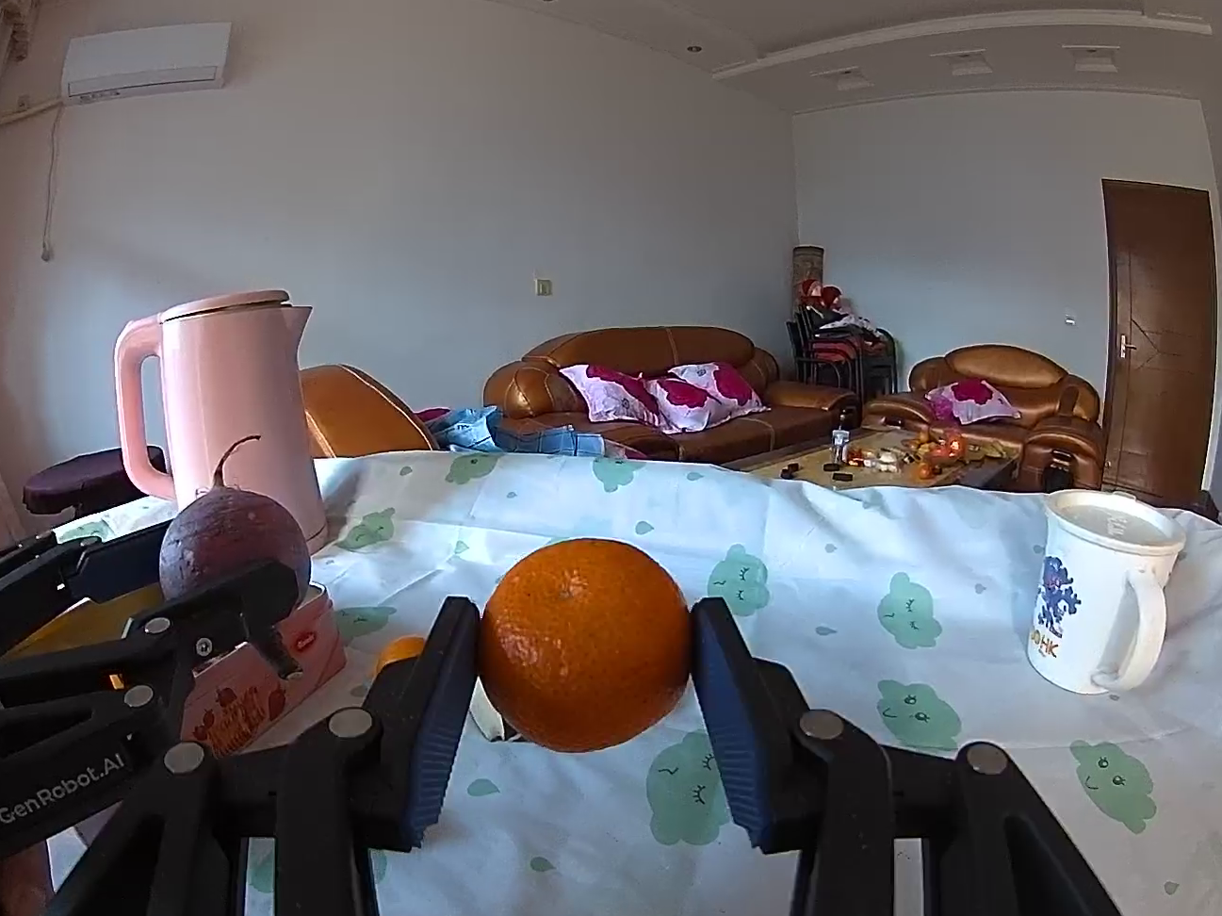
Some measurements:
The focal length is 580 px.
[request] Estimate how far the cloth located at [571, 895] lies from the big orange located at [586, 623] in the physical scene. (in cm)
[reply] 13.2 centimeters
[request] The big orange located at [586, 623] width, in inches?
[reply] 1.6 inches
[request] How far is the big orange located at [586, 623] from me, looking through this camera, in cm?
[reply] 10.6 centimeters
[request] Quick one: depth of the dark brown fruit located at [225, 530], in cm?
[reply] 14.4 centimeters
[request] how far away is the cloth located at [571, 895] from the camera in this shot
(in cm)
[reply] 16.0 centimeters
